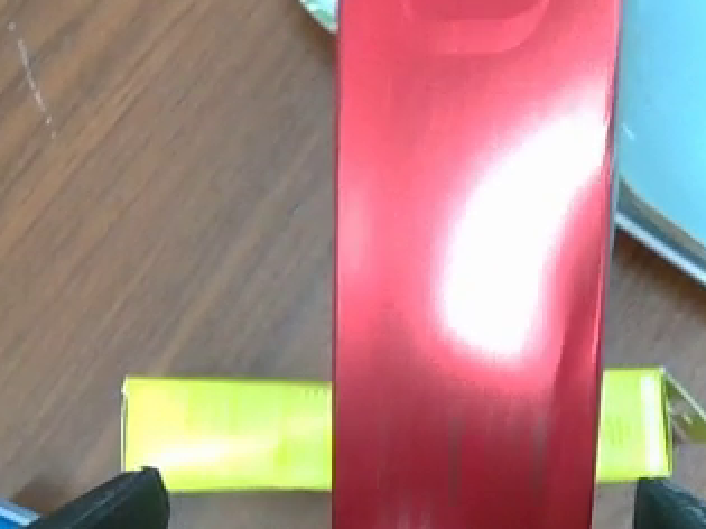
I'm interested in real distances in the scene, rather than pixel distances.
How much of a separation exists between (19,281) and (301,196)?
0.098 meters

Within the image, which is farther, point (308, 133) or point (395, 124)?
point (308, 133)

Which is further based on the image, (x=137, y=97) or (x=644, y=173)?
(x=137, y=97)

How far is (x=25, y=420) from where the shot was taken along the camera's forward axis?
0.294 m

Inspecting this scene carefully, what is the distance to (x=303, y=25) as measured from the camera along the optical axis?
0.320 m

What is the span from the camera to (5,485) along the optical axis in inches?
11.39

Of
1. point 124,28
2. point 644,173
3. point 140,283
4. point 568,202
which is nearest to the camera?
point 568,202

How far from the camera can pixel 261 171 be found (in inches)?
12.15

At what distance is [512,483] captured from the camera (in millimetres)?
123

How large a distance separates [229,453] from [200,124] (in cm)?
12.3

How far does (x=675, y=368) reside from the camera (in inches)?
11.15

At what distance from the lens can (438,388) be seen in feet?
0.414

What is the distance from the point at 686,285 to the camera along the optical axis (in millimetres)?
289

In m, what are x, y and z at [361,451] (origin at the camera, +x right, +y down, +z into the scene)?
(0.001, 0.028, 0.130)

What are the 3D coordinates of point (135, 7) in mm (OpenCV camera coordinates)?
(-75, -89, 326)

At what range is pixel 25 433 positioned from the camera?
0.293 meters

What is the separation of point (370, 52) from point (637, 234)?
174mm

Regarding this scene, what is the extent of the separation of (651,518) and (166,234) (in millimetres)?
213

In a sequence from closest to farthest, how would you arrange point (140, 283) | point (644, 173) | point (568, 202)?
point (568, 202)
point (644, 173)
point (140, 283)

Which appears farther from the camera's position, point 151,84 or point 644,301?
point 151,84

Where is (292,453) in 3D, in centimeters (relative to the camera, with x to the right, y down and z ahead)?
(-1.7, 5.3, 24.5)

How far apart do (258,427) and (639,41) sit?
0.179 meters
